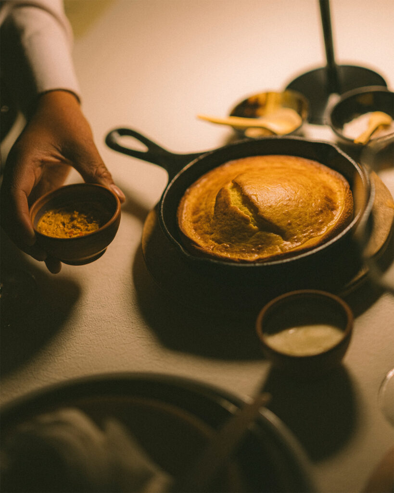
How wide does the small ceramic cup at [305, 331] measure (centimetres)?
7.1
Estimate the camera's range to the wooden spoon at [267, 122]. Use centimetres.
77.1
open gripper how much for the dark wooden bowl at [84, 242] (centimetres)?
8.1
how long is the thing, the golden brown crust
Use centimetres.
16.2
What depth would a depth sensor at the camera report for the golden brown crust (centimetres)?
59.3
